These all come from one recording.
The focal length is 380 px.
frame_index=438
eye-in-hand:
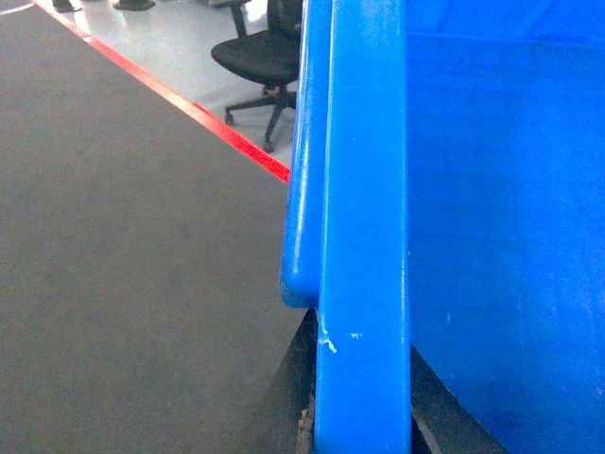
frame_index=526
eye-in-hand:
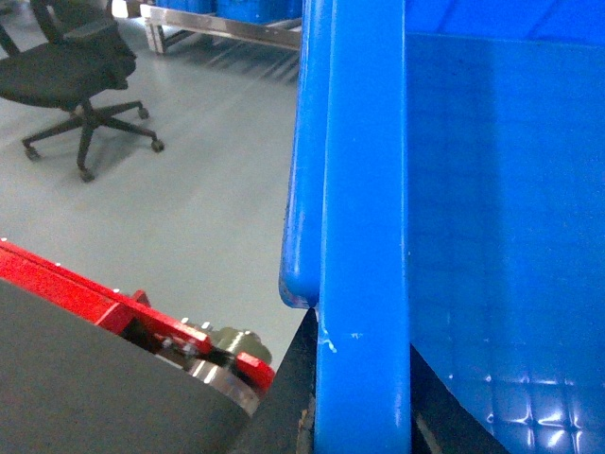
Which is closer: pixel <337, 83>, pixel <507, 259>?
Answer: pixel <337, 83>
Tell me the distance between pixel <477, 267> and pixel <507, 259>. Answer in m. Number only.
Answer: 0.021
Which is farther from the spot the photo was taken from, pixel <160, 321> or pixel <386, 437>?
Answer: pixel <160, 321>
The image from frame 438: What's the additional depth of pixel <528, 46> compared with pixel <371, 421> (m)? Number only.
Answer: 0.210
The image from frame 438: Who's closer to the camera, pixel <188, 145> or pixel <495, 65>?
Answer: pixel <495, 65>
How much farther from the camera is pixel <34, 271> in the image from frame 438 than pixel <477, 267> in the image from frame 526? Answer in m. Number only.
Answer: 0.213
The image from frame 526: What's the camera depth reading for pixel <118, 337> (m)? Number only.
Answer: 0.370
